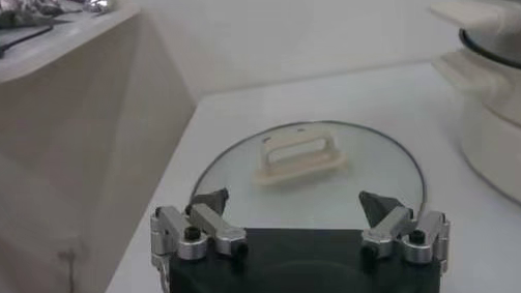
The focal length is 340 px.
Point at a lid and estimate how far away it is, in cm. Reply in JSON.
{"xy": [295, 173], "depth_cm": 40.4}
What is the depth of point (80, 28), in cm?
48.7
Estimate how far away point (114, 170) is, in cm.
80.8
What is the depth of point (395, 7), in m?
0.634
